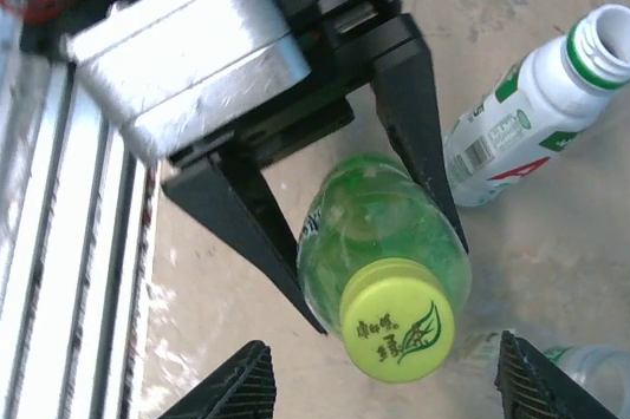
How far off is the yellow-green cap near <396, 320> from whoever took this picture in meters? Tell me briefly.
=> Roughly 0.116 meters.
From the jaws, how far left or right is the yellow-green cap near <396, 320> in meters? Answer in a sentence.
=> My estimate is 0.003 meters to the right.
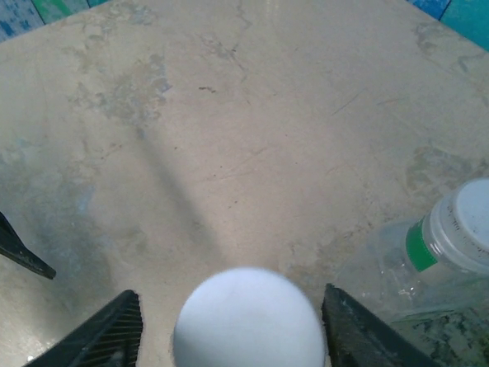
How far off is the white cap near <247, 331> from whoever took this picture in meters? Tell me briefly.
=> Roughly 0.082 meters.
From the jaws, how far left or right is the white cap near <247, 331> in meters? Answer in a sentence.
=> My estimate is 0.004 meters to the right.
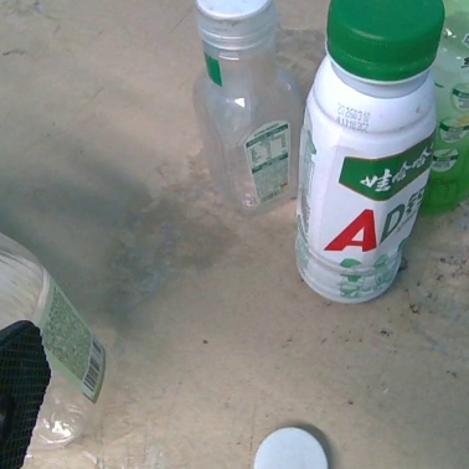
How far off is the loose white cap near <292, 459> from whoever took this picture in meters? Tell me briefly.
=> Roughly 0.254 meters.
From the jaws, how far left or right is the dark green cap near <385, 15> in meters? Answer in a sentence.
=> My estimate is 0.035 meters to the right.
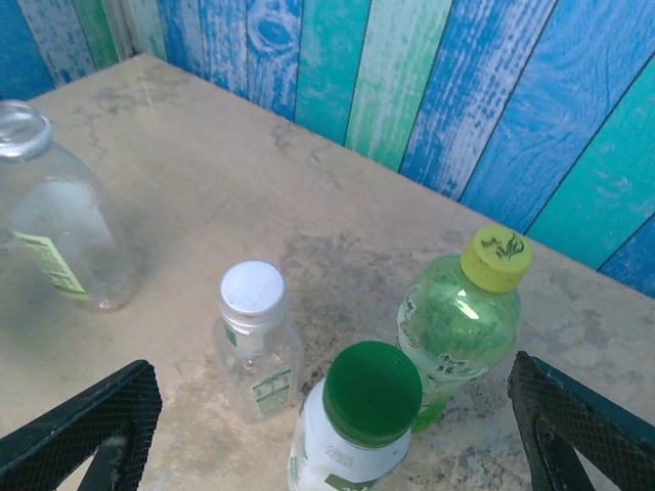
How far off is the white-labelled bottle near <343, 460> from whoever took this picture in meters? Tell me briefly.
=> Roughly 0.177 meters.
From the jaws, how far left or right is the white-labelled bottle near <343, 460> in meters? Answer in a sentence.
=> My estimate is 0.005 meters to the right.
